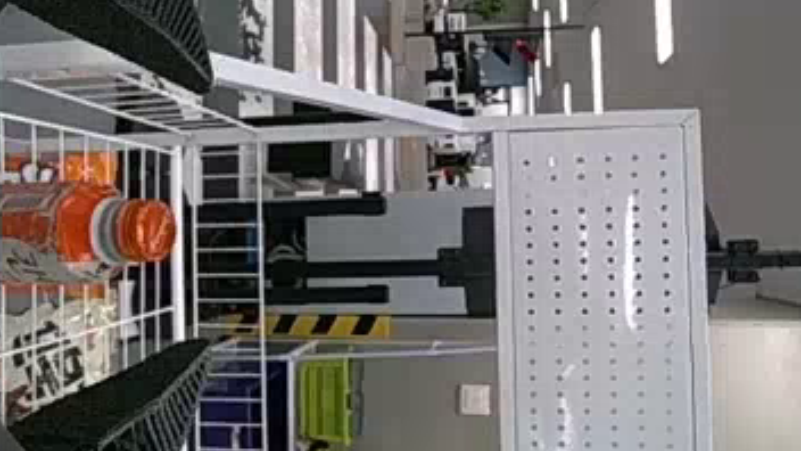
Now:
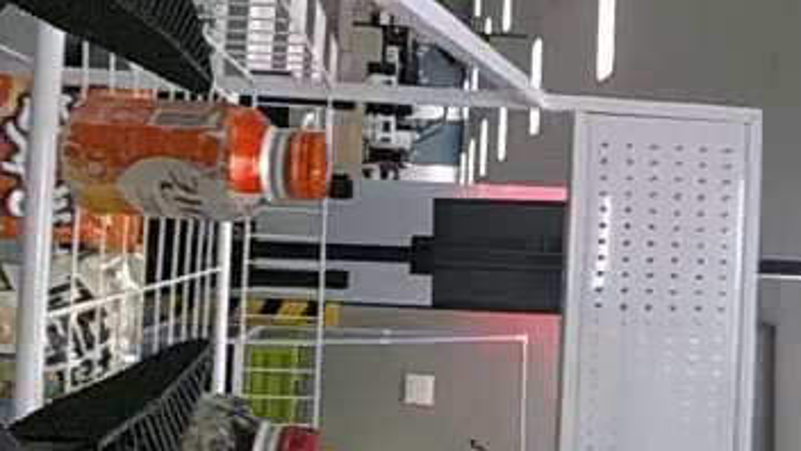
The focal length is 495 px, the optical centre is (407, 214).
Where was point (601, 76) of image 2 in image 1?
[662, 59]
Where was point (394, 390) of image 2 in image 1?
[450, 401]
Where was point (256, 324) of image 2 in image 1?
[311, 339]
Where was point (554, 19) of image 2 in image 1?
[611, 5]
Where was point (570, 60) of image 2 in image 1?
[629, 46]
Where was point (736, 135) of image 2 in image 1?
[672, 139]
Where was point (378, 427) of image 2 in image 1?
[437, 437]
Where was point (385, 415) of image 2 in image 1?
[443, 426]
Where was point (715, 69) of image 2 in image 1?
[784, 38]
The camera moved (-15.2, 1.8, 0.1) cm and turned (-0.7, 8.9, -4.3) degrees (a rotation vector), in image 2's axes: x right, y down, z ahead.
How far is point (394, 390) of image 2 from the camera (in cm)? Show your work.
Match in image 1: (450, 401)
Lens distortion: small
With the camera's turn undone = (450, 401) rotated by (0.7, -8.9, 4.3) degrees = (359, 394)
Disparity in x = 359 - 394 = -35 px
Pixels from centre = 359 - 407 = -48 px
Depth = (focal length * move right - pixels from centre * move ahead) / disparity = (495 * (-15.2) - (-48) * 0.1) / (-35) = (-7524 - (-4.8)) / (-35) = -7519.2 / (-35) = 214.8 cm
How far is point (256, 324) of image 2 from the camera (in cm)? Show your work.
Match in image 1: (311, 339)
Lens distortion: small
With the camera's turn undone = (311, 339) rotated by (0.7, -8.9, 4.3) degrees = (219, 327)
Disparity in x = 219 - 256 = -37 px
Pixels from centre = 219 - 407 = -188 px
Depth = (focal length * move right - pixels from centre * move ahead) / disparity = (495 * (-15.2) - (-188) * 0.1) / (-37) = (-7524 - (-18.8)) / (-37) = -7505.2 / (-37) = 202.8 cm
